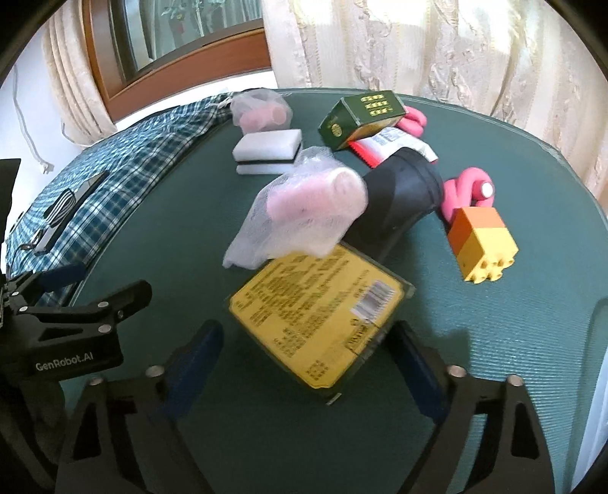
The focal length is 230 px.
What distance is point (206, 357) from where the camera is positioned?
89 millimetres

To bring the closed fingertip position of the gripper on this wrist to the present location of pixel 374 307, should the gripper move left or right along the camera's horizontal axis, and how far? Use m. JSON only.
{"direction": "right", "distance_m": 0.029}

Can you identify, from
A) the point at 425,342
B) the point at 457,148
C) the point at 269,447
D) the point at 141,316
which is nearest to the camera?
the point at 269,447

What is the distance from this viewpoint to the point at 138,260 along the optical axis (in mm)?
172

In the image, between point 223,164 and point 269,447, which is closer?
point 269,447

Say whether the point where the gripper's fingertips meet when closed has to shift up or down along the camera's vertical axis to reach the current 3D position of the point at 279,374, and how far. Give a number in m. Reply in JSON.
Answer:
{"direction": "down", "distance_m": 0.024}

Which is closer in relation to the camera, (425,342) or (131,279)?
(425,342)

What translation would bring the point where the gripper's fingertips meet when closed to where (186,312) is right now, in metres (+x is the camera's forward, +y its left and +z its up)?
(0.007, 0.078, 0.001)

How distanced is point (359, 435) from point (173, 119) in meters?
0.596

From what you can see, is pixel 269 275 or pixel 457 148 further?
pixel 457 148

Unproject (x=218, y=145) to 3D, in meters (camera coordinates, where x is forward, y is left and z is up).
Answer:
(0.292, 0.122, 0.161)

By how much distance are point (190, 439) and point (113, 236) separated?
9.15 inches

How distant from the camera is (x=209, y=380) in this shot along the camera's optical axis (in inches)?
4.29

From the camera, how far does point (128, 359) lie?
0.383 ft

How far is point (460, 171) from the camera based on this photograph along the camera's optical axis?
0.200m

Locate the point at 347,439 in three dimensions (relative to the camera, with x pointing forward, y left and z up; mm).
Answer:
(85, -20, -86)

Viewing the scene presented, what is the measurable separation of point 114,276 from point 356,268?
0.210 m

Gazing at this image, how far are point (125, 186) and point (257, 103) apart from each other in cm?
19.7

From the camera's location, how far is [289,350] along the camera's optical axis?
0.090 metres

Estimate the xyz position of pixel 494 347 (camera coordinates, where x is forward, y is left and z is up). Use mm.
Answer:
(98, -114, -53)

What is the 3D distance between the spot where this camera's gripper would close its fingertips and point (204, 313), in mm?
64

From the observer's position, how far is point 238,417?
95 mm

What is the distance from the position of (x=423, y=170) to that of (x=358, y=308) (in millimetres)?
106

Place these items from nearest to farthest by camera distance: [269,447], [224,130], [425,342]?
[269,447] < [425,342] < [224,130]

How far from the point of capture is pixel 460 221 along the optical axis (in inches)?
5.13

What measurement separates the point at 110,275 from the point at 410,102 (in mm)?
538

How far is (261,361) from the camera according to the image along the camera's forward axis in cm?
11.4
